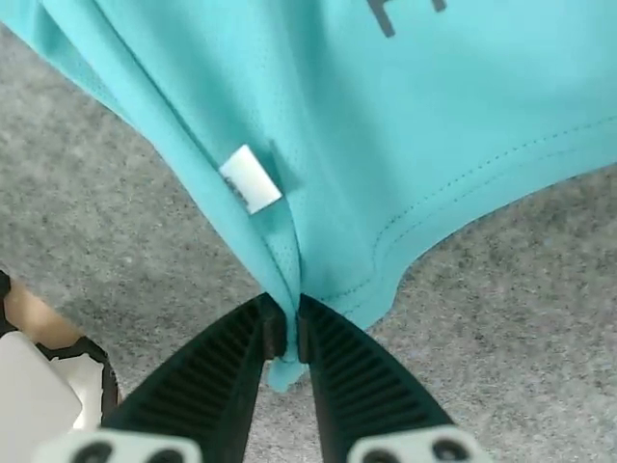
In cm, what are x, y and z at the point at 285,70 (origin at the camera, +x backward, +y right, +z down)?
(-12.4, -0.9, -4.6)

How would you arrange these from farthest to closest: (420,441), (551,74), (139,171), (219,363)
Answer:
(139,171) → (551,74) → (219,363) → (420,441)

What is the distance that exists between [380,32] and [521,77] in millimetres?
42

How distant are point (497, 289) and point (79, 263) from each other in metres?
0.16

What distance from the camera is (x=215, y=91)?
0.419 ft

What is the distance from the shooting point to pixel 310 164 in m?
0.14

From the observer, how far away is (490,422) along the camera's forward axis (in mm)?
194

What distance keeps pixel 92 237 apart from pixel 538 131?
15.8 cm

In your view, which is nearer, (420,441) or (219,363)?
(420,441)

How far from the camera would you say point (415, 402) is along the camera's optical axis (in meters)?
0.09

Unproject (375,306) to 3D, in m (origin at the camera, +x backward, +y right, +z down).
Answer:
(-0.159, 0.021, 0.027)

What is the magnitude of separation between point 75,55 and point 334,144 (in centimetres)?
7.9

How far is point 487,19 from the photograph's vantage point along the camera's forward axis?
0.384 feet

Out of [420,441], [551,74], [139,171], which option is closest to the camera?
[420,441]

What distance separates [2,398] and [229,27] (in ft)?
0.46

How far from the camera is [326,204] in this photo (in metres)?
0.14

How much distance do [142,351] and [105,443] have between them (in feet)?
0.41

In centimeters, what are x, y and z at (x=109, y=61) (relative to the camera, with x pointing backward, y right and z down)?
(-12.1, -5.8, -4.7)

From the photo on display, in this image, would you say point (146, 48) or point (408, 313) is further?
point (408, 313)

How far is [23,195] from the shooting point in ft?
0.52

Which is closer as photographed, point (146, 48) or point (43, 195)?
point (146, 48)

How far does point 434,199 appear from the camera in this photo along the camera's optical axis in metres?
0.14

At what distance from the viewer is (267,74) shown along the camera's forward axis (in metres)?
0.12
